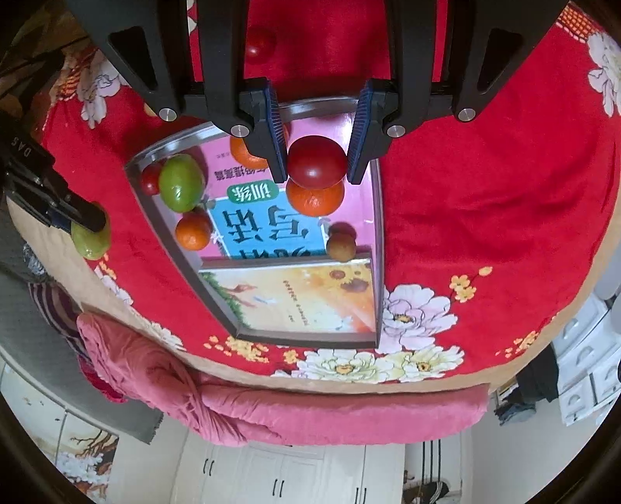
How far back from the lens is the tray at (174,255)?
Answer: Looks like 24 cm.
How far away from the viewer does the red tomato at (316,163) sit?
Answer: It's about 10 cm away.
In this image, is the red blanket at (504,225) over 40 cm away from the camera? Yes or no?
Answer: No.
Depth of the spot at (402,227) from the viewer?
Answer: That's 20 cm.
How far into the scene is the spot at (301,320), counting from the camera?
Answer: Its depth is about 31 cm.
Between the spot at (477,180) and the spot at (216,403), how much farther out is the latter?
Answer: Just about 42 cm.
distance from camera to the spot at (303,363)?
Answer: Its depth is about 40 cm.
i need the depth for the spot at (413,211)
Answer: Roughly 20 cm from the viewpoint.
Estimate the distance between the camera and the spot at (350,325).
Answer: I'd say 30 cm.
